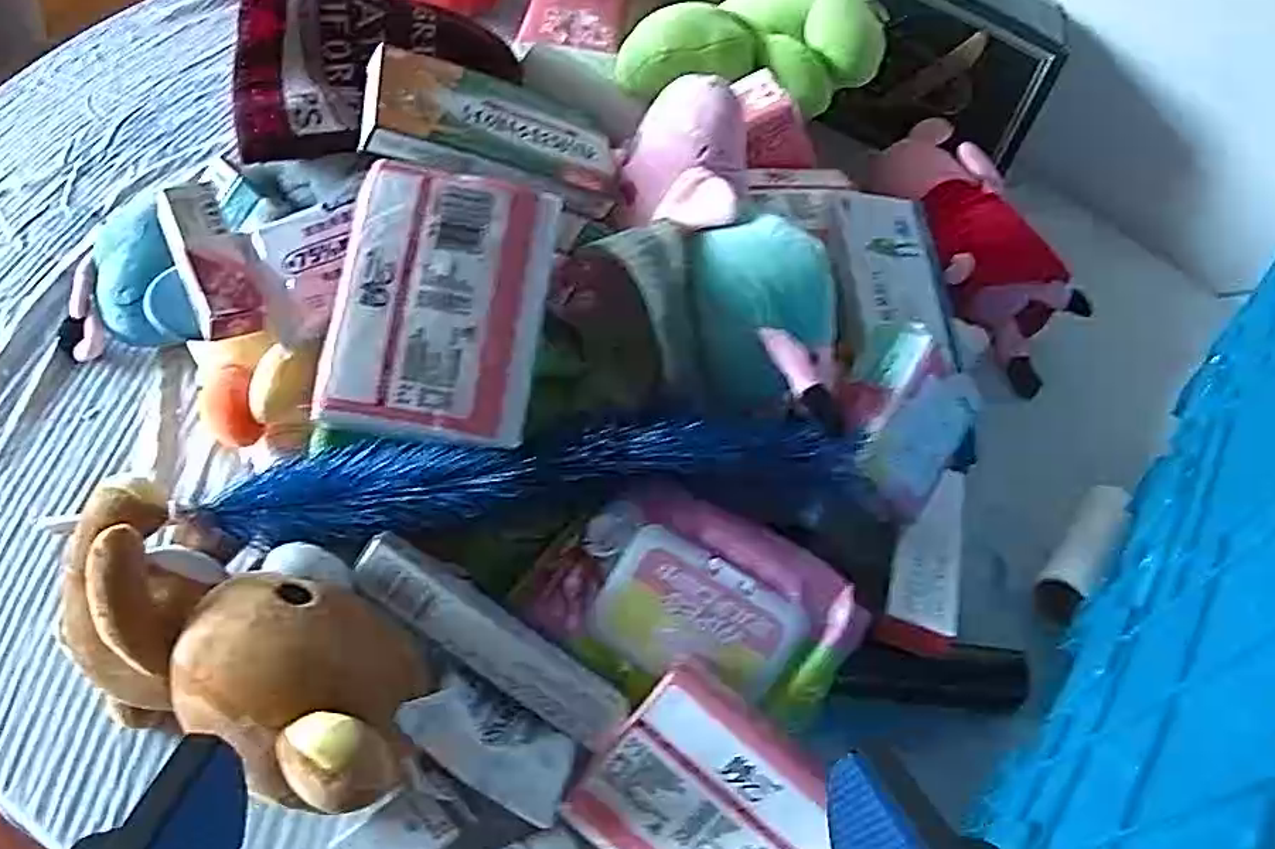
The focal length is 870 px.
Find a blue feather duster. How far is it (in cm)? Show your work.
Location: (370, 487)
Endpoints: (200, 502), (852, 454)
Apparent size = sqrt((852 - 200)**2 + (502 - 454)**2) = 654 px
Actual size ~ 30.8 cm
Depth = focal length * actual size / apparent size = 870 * 30.8 / 654 = 41.0 cm
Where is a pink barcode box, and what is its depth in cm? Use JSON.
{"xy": [699, 800], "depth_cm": 34.6}
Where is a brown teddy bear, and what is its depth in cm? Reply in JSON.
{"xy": [299, 672], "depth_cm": 30.7}
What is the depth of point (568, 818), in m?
0.367
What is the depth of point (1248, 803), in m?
0.148
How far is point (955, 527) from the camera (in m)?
0.458
